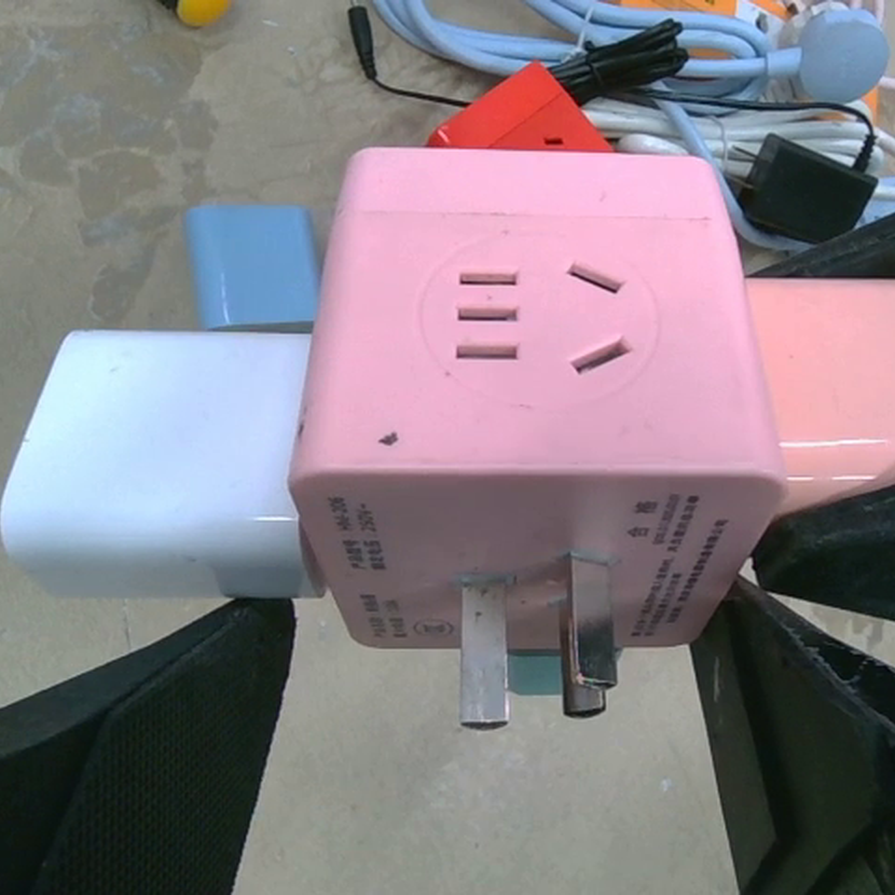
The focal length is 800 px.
How far are the pincers' tips from the white charger block? (Unit: cm) Just the number. -> 6.6
